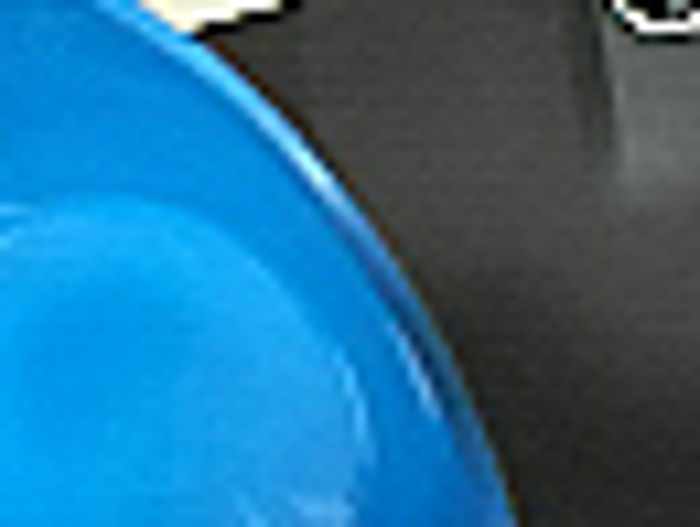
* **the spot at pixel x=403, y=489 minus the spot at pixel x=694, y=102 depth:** -26.7 centimeters.
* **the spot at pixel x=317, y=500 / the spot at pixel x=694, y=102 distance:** 31.1 centimeters.
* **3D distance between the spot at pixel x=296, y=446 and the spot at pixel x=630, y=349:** 26.9 centimeters.
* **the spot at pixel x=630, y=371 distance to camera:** 40.4 centimeters.
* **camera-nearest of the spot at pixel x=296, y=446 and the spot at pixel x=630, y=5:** The spot at pixel x=296, y=446.
